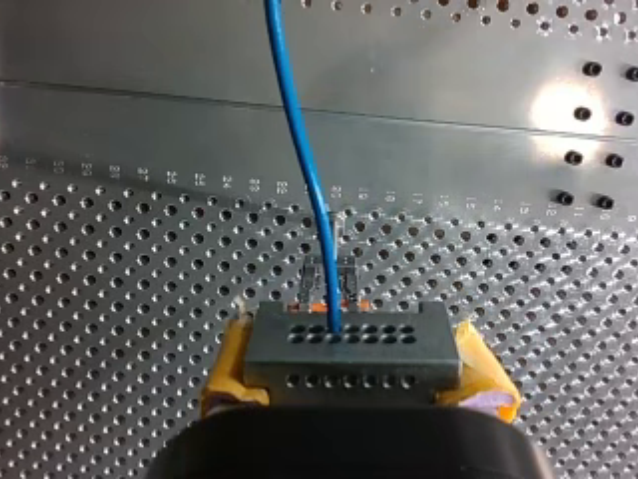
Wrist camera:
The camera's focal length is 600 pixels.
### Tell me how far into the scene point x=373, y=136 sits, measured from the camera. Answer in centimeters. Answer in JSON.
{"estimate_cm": 42.7}

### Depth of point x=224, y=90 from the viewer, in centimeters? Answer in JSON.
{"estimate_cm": 42.1}

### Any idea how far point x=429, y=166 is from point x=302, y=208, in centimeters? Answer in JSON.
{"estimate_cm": 9.8}

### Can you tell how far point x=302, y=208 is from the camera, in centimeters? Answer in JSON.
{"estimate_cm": 44.3}

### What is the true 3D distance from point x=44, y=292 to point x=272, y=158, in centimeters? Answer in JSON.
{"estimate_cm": 20.3}

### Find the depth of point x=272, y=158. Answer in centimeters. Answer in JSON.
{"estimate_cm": 43.4}

